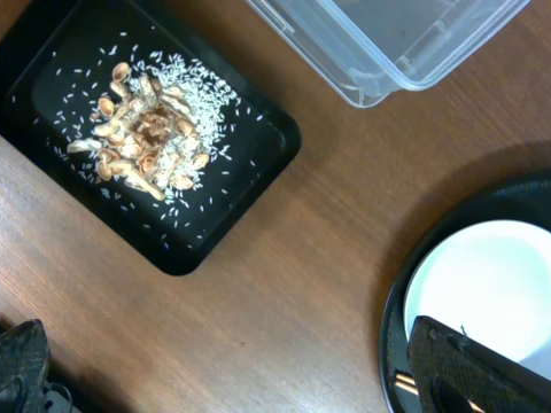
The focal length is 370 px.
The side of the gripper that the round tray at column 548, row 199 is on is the right.
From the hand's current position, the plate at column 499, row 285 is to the right.
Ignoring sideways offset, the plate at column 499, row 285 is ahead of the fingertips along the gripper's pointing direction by 241 mm.
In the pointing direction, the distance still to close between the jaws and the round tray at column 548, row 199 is 273 mm.
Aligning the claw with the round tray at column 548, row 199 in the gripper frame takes 324 mm right and 86 mm down.
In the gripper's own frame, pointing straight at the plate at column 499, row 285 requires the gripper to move down.
